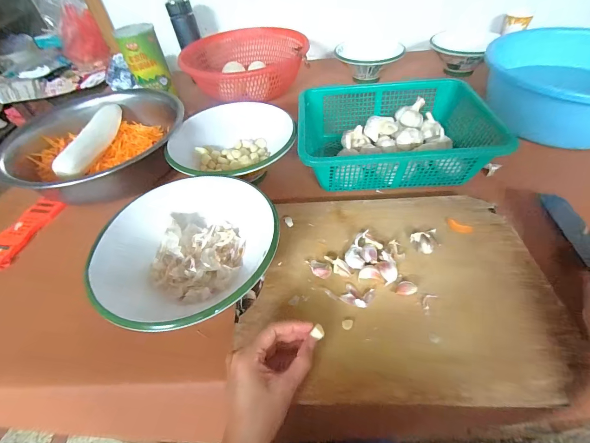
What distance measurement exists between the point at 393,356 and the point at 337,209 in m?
0.238

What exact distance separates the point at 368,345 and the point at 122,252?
1.196ft

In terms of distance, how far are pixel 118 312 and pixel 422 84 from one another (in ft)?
2.271

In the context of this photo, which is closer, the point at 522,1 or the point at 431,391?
the point at 431,391

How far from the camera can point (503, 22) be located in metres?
0.872

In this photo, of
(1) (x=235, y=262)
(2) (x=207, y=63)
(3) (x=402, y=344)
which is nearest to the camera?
(3) (x=402, y=344)

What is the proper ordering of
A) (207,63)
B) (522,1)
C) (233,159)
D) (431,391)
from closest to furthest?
(431,391)
(233,159)
(207,63)
(522,1)

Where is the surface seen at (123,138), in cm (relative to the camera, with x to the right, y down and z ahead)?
(-37.8, -18.3, 64.2)

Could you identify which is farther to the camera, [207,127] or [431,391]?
[207,127]

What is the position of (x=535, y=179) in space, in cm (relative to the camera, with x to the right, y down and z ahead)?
(77.9, -13.6, 94.2)

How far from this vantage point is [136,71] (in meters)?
0.747

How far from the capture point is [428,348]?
0.330 meters

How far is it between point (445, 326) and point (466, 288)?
61 mm

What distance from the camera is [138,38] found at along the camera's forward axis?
0.694 meters

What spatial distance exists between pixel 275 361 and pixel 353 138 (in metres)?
0.444

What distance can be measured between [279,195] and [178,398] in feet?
1.318

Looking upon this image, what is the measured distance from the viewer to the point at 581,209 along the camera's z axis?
0.855 m

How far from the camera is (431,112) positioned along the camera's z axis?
2.000ft

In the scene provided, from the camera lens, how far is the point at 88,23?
35.65 inches

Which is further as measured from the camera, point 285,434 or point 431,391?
point 285,434

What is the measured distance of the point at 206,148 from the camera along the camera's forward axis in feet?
1.923

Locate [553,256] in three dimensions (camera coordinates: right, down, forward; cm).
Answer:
(37.2, 5.0, 41.8)

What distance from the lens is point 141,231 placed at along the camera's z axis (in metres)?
0.440
